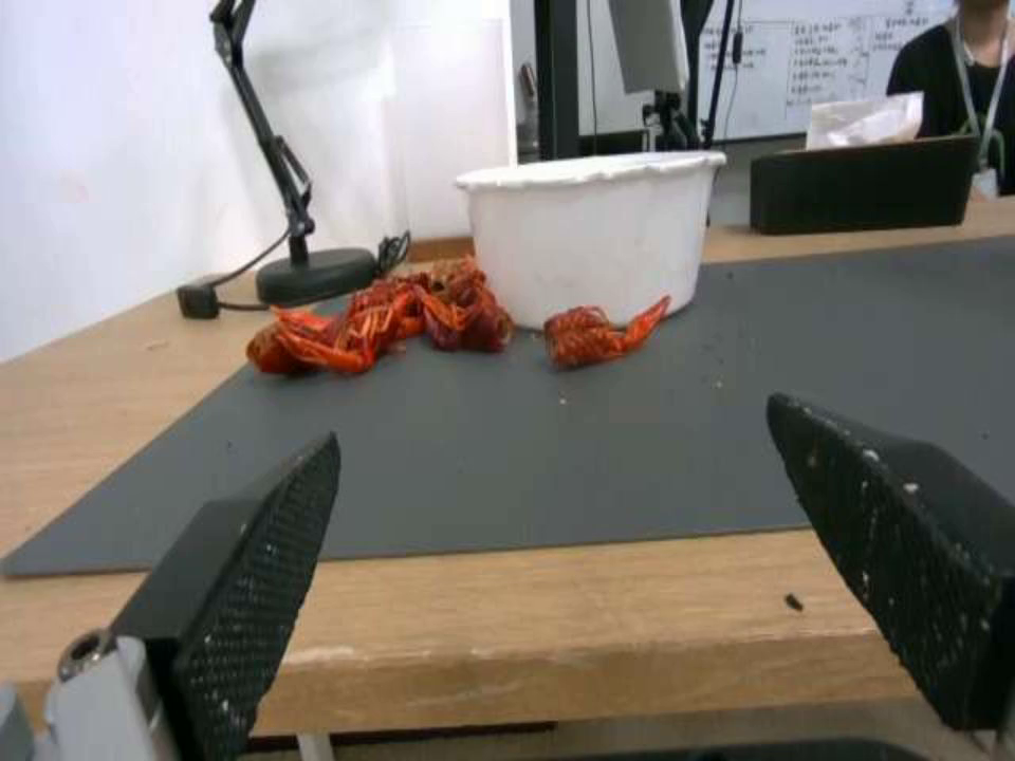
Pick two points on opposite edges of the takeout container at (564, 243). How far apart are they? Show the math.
Actual size ~ 17.8 cm
Edges: (476, 251), (703, 232)
Size in the image = sqrt((703 - 476)**2 + (251 - 232)**2) = 228 px
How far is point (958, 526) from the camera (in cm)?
7.1
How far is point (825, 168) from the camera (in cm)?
62.5
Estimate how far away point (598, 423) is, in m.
0.273
